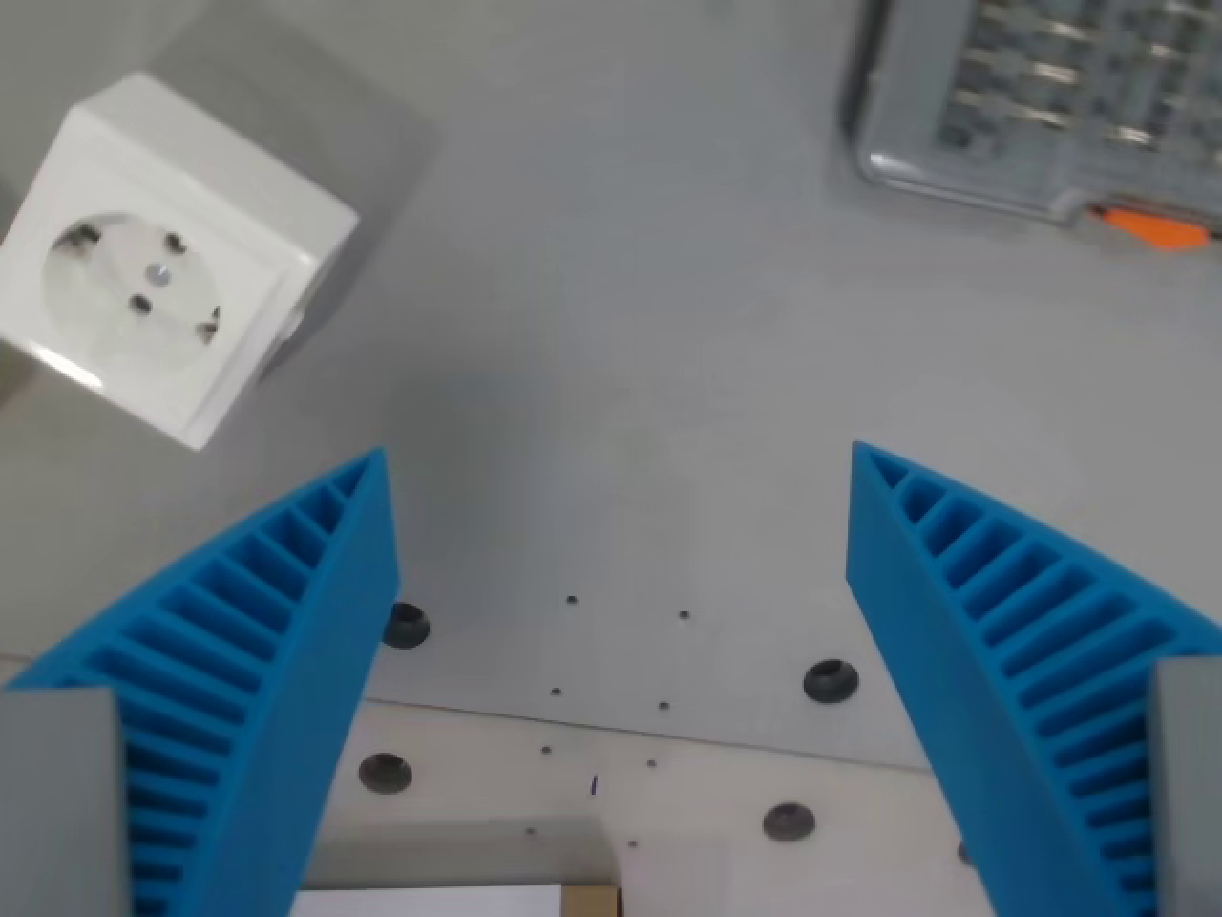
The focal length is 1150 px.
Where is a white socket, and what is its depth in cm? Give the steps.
Location: (167, 249)
Opposite edges: (82, 383), (235, 134)
Size in the image = √((235 - 82)² + (383 - 134)²) = 292 px
Real size ≈ 7.2 cm
Depth = focal length × real size / size in the image = 1150 × 7.2 / 292 = 28.4 cm
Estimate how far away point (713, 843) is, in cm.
40.6
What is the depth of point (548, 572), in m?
0.356
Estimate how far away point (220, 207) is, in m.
0.258
